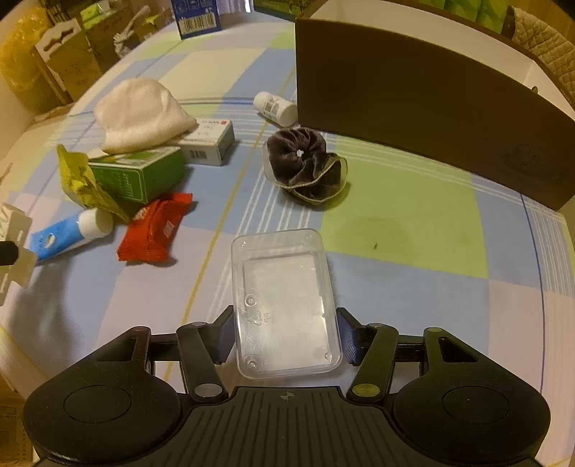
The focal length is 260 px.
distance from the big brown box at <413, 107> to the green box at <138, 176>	232 mm
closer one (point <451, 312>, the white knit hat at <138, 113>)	Point <451, 312>
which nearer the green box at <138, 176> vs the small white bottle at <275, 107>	The green box
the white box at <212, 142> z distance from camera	216 mm
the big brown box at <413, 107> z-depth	192 mm
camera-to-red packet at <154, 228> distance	181 mm
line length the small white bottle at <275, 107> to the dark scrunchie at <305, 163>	97 mm
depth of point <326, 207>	211 mm
